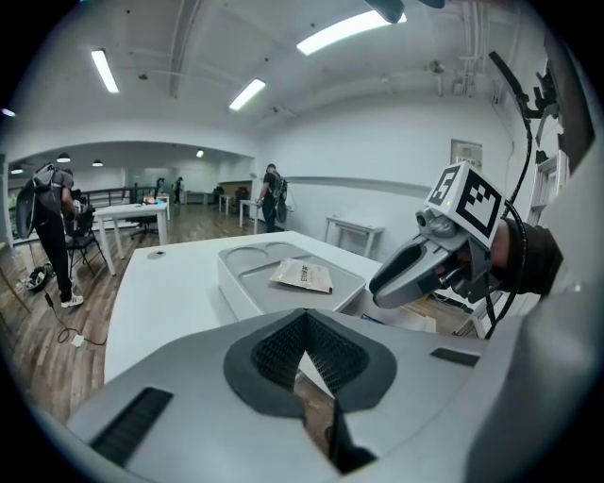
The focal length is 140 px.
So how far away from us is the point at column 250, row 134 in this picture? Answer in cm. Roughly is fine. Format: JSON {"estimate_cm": 353}
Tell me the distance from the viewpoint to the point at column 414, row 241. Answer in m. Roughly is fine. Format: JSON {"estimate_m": 0.18}
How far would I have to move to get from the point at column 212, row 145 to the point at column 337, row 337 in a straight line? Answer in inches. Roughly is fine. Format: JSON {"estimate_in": 181}
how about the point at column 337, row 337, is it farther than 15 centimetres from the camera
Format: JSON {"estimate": false}
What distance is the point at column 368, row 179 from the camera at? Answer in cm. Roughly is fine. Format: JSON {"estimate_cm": 213}
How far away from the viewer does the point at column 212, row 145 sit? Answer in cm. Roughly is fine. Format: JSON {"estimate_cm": 301}
